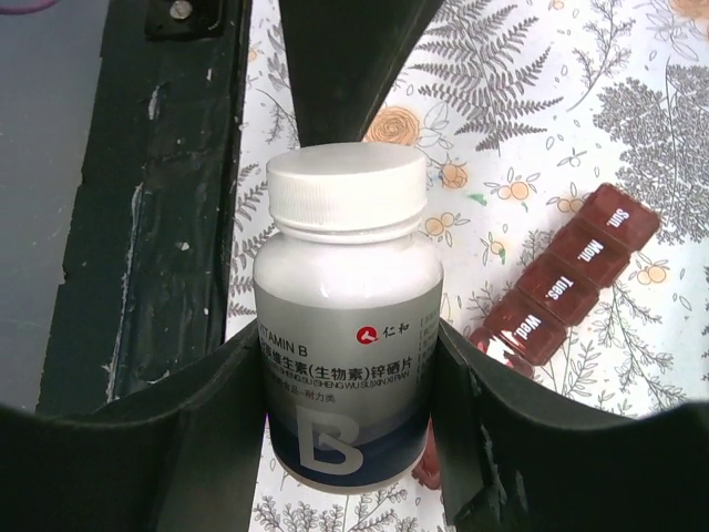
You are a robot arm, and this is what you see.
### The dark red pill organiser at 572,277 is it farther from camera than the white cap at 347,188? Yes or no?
Yes

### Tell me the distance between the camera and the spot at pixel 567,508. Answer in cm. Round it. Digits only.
6

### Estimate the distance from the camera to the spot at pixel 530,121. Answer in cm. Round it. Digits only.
30

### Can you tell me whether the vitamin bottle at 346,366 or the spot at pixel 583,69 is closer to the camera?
vitamin bottle at 346,366

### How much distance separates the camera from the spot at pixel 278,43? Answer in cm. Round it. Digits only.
35

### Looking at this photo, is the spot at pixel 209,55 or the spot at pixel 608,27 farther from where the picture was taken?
spot at pixel 209,55

